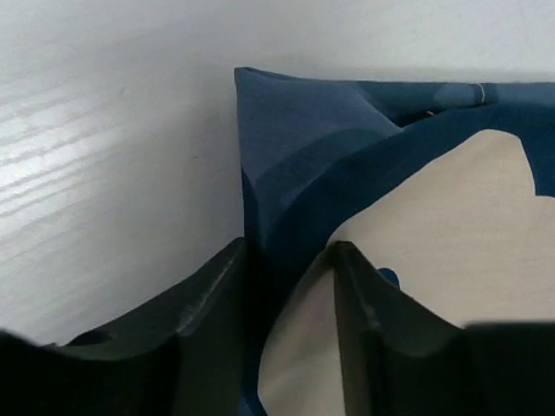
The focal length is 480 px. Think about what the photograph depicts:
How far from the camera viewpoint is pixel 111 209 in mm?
135

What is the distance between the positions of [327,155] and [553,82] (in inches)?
3.72

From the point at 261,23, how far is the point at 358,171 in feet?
0.172

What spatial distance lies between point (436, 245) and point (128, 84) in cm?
10.9

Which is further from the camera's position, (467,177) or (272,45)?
(467,177)

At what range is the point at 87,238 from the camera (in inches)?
5.32

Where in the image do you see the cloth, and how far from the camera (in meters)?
(439,176), 0.159 meters

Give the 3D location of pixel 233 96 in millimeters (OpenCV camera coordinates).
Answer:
(-12, -32, 138)

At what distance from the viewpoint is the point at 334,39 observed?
0.469ft

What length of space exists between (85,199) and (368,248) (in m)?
0.086

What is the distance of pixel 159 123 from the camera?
0.134 m

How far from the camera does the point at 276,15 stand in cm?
13.7

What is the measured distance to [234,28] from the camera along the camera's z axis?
0.135 m

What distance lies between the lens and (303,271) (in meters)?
0.112

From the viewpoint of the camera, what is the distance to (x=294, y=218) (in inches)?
5.59

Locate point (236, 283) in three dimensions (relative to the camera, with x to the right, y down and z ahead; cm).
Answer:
(-0.9, 1.6, 10.3)

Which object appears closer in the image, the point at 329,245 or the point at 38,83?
the point at 38,83

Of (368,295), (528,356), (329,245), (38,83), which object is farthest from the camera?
(329,245)
